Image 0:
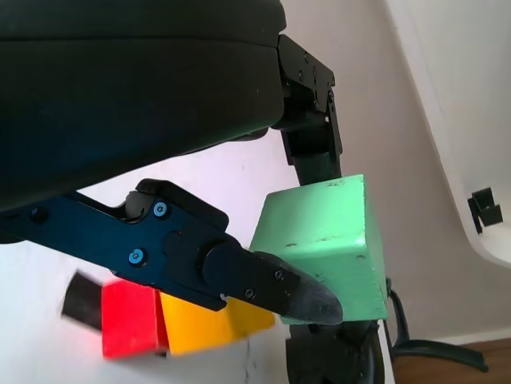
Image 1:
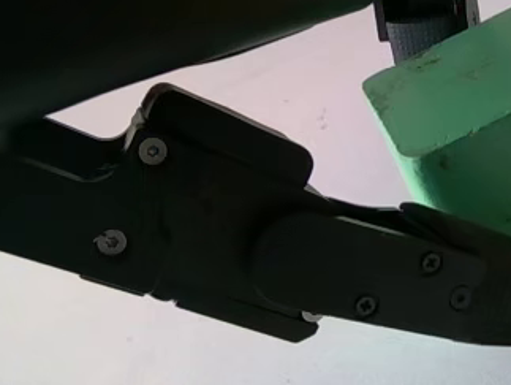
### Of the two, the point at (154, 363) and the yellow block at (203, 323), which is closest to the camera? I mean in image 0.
The yellow block at (203, 323)

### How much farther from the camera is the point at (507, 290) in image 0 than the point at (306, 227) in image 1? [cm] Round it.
92 centimeters

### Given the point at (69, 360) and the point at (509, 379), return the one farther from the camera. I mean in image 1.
The point at (69, 360)

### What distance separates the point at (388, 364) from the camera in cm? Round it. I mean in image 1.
About 16 centimeters

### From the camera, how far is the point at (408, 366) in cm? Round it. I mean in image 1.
About 15 centimeters

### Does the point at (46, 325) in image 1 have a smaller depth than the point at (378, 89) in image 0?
Yep

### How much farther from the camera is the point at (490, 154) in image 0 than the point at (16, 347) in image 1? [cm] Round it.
48 centimeters

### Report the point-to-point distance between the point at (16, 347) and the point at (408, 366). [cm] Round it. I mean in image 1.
About 16 centimeters

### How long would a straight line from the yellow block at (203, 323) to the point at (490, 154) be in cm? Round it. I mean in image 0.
About 77 centimeters

